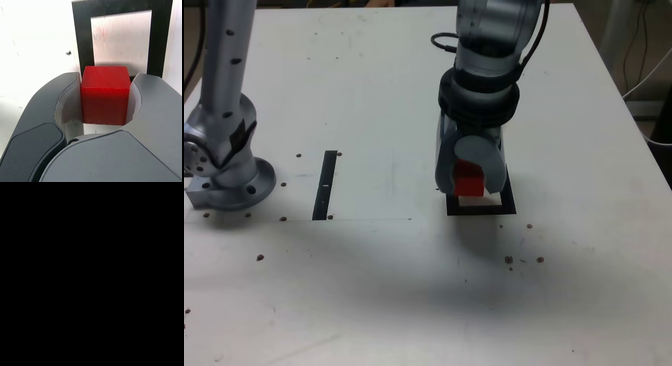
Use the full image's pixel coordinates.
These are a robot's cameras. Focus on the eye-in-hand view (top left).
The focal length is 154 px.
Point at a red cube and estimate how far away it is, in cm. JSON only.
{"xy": [105, 94], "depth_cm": 11.7}
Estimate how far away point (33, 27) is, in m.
0.174
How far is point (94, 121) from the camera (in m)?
0.132
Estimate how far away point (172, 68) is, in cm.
17.5
